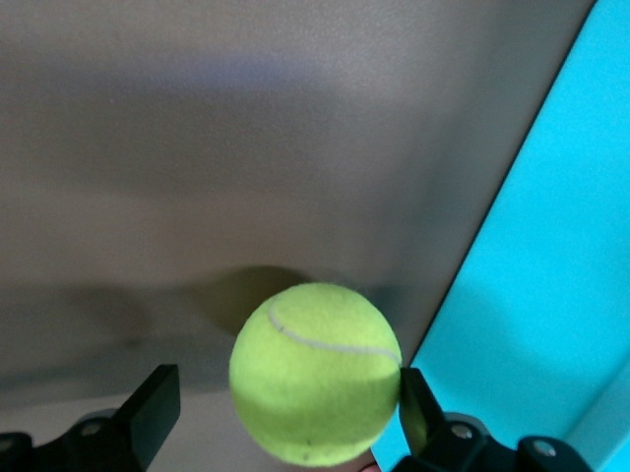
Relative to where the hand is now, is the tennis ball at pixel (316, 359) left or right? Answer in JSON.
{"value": "right"}
